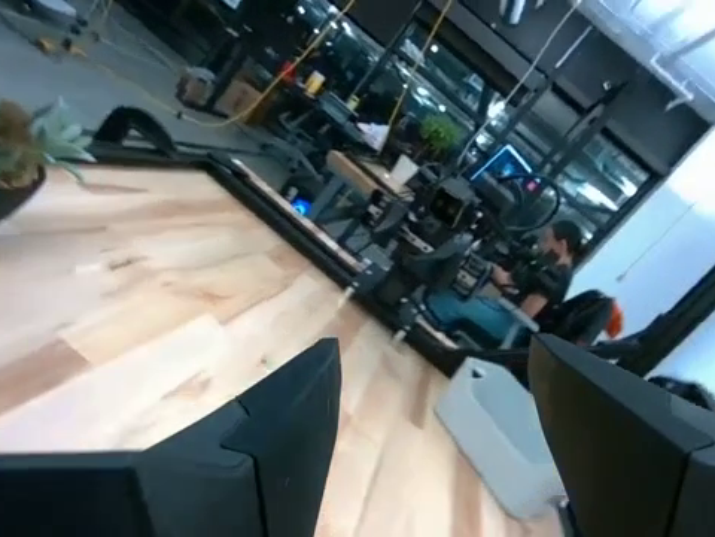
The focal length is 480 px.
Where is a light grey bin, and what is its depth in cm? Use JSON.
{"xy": [513, 449], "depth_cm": 56.9}
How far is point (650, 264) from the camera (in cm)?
412.8
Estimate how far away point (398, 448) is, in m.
0.511
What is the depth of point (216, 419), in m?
0.067
